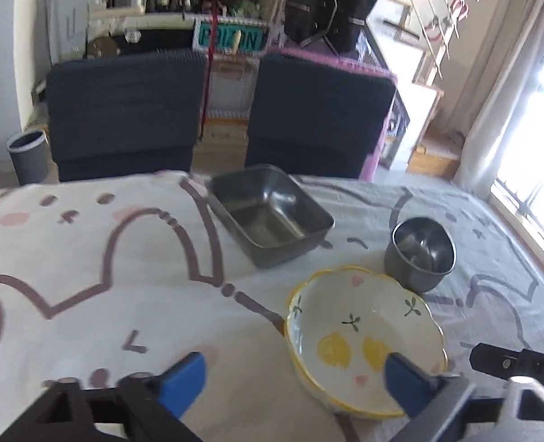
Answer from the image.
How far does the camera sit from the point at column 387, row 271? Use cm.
Roughly 37.8 centimeters.
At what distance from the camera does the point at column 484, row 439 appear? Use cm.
Roughly 5.0 centimeters.
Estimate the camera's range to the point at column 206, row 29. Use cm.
Roughly 157.0 centimeters.
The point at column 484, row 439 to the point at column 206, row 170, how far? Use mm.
Roughly 1905 millimeters.
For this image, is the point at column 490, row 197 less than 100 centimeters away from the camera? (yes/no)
No.
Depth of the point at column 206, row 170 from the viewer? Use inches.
Roughly 74.0 inches.
